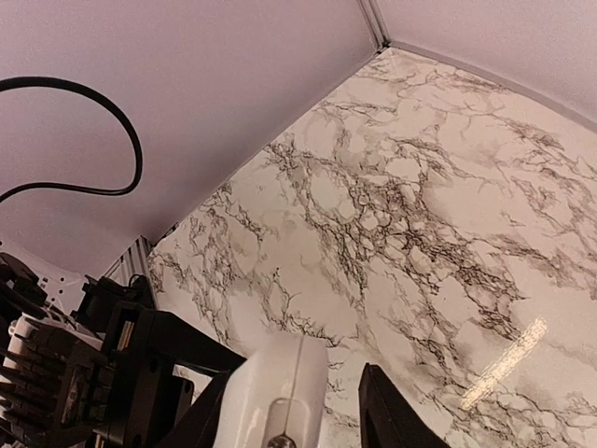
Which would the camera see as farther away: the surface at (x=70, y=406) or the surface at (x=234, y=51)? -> surface at (x=234, y=51)
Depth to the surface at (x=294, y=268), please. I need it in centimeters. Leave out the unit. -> 44.7
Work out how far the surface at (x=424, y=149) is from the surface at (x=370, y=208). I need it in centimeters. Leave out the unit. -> 12.5
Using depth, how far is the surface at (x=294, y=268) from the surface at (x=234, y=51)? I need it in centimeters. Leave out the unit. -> 41.7
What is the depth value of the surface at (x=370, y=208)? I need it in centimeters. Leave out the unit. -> 43.8
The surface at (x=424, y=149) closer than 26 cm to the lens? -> nope
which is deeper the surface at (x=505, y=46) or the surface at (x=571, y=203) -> surface at (x=505, y=46)
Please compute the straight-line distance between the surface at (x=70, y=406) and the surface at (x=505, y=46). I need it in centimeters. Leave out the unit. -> 63.9
